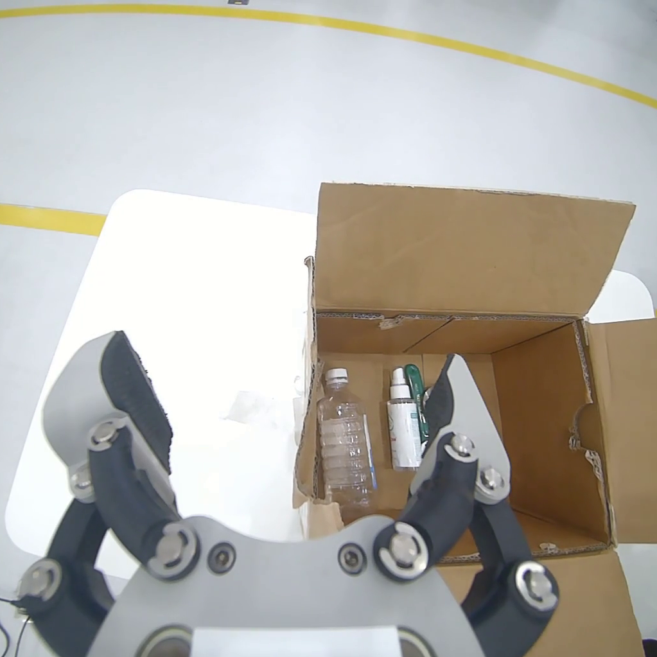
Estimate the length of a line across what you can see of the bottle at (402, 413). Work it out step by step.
Physical span ≈ 13.7 cm
Endpoints: (398, 367), (407, 469)
Apparent span = √((407 - 398)² + (469 - 367)²) = 102 px
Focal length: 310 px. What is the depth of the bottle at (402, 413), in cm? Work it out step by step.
Distance from the camera = focal length × physical span / apparent span = 310 × 13.7 / 102 = 41.6 cm
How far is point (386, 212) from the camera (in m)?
0.265
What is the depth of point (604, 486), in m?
0.277
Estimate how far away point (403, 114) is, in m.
1.377
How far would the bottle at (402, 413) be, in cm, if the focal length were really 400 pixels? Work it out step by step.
Distance from the camera = focal length × physical span / apparent span = 400 × 13.7 / 102 = 53.7 cm
